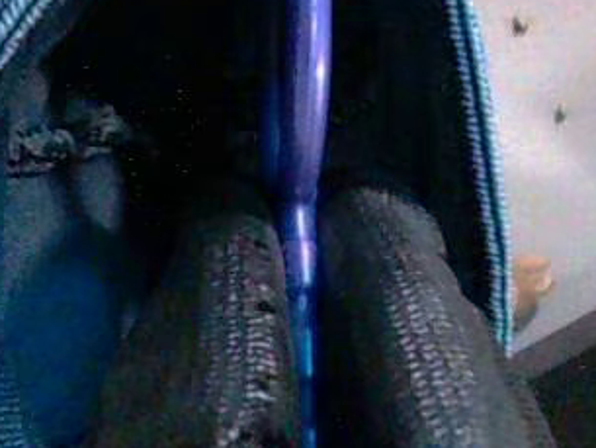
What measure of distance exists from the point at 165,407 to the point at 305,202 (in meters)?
0.036

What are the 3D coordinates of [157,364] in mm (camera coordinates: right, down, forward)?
(-11, 11, 63)

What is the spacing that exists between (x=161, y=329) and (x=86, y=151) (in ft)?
0.167

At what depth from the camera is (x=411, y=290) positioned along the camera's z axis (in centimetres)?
7.0

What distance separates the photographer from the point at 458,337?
0.065 meters

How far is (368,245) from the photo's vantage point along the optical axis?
3.11 inches

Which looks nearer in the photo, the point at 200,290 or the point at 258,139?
the point at 200,290

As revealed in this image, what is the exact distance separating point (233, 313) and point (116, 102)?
59 millimetres

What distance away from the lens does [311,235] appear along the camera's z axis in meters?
0.089

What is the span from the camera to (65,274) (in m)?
0.103

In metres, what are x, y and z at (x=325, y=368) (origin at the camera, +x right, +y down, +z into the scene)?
(0.002, 0.013, 0.073)

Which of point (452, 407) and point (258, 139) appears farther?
point (258, 139)

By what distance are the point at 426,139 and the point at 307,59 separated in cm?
1.7

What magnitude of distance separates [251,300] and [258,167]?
3.4cm

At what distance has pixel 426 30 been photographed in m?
0.088

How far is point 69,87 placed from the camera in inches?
4.26

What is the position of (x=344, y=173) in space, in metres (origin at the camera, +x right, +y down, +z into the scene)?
(0.005, -0.006, 0.096)

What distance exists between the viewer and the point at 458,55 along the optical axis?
8.5 centimetres

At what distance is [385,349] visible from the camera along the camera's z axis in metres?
0.065

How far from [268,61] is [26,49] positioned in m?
0.030
